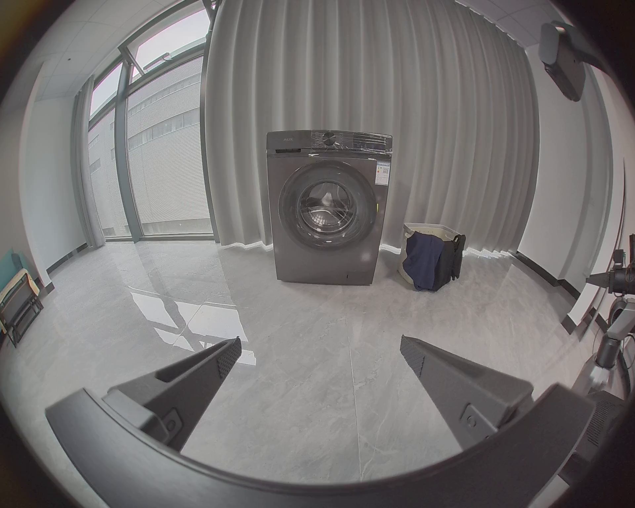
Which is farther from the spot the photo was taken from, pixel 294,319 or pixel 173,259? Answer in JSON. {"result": "pixel 173,259"}
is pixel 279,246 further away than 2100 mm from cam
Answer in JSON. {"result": false}
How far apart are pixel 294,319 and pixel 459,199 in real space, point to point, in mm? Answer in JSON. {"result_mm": 1727}
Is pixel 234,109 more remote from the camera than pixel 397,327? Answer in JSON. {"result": true}
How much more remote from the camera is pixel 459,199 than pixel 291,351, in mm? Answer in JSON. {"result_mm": 631}
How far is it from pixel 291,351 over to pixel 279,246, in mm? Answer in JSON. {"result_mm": 549}
